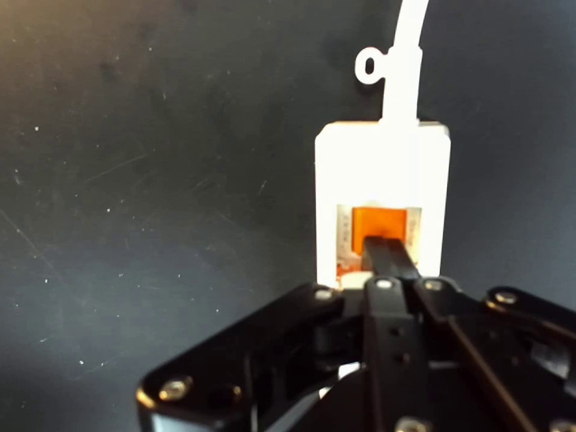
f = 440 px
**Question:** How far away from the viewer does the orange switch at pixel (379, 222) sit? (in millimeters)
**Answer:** About 174 mm

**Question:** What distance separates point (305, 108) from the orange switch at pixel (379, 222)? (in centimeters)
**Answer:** About 6.6 cm

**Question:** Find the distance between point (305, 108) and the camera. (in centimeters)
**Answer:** About 20.3 cm

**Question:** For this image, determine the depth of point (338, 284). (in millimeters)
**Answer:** About 184 mm

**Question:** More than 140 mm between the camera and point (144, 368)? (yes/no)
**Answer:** Yes

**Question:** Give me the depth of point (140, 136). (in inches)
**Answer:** About 9.0 in

